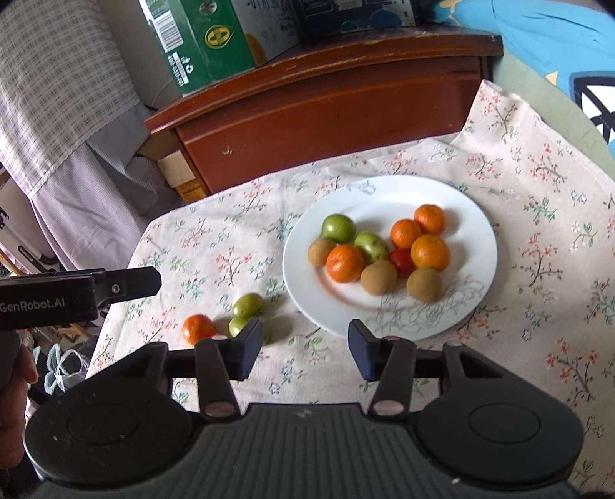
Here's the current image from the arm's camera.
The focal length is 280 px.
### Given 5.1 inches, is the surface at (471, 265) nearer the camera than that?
no

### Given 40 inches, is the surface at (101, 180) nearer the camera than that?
yes

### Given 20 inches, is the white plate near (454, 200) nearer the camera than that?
yes

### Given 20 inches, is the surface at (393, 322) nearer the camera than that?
yes

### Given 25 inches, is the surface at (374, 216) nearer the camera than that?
yes

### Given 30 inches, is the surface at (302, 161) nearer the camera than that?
yes

